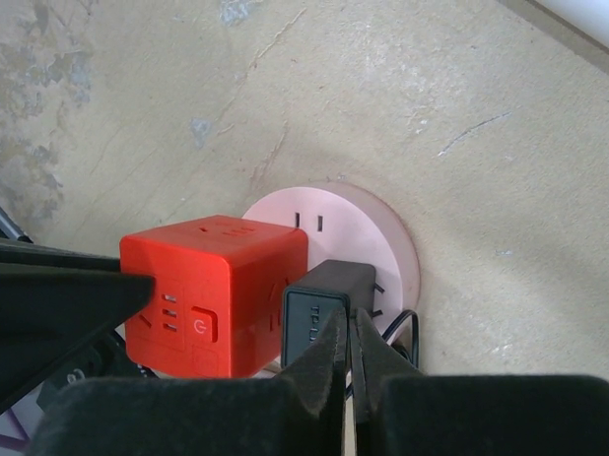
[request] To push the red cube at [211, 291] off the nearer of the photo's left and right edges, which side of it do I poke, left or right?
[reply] right
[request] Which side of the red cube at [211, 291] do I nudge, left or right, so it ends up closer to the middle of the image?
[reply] left
